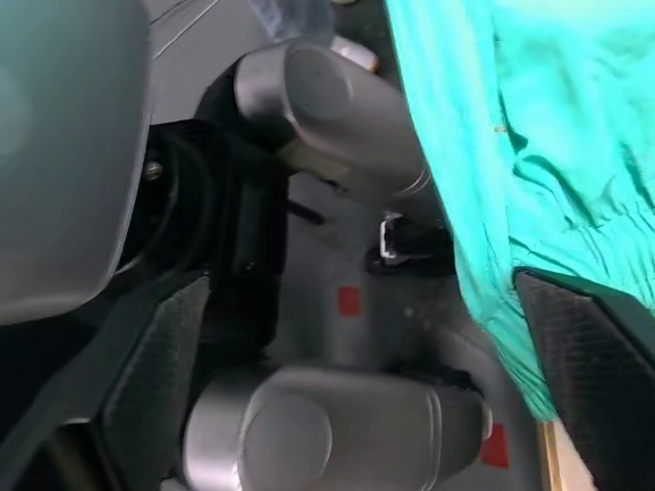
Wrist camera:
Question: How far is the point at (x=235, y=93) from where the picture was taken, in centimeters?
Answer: About 31.3 centimeters.

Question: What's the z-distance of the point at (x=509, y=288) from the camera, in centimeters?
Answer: The point at (x=509, y=288) sits about 9.8 centimeters away.

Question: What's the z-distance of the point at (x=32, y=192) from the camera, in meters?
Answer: It's about 0.123 meters away.

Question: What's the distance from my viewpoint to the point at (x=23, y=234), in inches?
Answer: The point at (x=23, y=234) sits about 4.9 inches away.

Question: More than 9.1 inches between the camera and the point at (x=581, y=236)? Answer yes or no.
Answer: no

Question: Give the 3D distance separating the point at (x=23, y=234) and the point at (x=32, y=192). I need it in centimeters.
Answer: It's about 1.3 centimeters.

